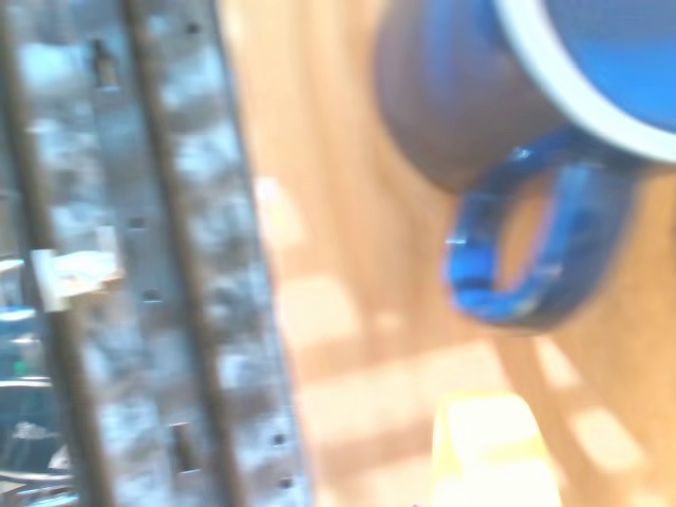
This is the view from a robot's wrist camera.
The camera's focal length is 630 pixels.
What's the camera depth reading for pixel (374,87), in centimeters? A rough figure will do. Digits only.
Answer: 19
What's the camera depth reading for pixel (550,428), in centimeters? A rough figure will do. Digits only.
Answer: 21
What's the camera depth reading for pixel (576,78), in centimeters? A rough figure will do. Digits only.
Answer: 11
